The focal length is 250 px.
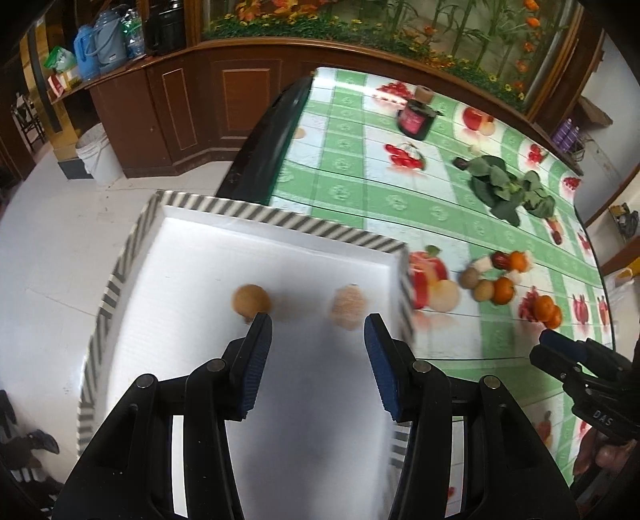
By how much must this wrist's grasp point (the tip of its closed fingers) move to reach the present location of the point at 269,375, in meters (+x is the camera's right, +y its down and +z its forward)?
(-0.034, 0.047, 0.031)

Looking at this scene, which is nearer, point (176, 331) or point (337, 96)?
point (176, 331)

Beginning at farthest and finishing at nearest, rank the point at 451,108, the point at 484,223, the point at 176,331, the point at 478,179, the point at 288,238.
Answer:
the point at 451,108 > the point at 478,179 > the point at 484,223 > the point at 288,238 > the point at 176,331

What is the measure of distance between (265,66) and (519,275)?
1183 millimetres

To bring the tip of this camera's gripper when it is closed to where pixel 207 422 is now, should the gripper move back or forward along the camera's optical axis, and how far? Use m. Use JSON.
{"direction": "back", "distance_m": 0.080}

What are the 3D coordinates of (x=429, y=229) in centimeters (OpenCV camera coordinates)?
(13.0, -3.7, 26.2)

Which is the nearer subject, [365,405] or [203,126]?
[365,405]

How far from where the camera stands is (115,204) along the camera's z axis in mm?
1081

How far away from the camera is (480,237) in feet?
0.888

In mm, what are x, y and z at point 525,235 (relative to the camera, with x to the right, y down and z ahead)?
(339, -42, 294)

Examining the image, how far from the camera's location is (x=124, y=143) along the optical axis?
3.105ft

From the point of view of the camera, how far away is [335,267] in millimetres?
215

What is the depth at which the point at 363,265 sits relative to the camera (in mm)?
221

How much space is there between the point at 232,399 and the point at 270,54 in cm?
120.3

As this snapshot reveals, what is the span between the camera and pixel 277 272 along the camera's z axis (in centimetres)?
20.1

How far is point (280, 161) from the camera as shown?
272 mm

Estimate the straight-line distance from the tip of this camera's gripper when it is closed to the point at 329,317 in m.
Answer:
0.063

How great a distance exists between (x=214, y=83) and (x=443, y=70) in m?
1.102

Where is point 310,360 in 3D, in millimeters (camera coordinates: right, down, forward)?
(-5, 73, 173)

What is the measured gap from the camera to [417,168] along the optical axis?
0.316 metres

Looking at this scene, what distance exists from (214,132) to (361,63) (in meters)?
0.851

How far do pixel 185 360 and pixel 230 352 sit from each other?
3.89 inches

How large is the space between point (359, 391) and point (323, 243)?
125mm

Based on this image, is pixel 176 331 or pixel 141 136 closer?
pixel 176 331

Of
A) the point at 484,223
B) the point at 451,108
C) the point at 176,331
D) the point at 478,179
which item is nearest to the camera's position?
the point at 176,331

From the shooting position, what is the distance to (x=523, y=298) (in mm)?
236

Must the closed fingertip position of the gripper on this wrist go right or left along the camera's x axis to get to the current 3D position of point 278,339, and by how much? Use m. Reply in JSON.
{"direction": "left", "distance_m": 0.029}
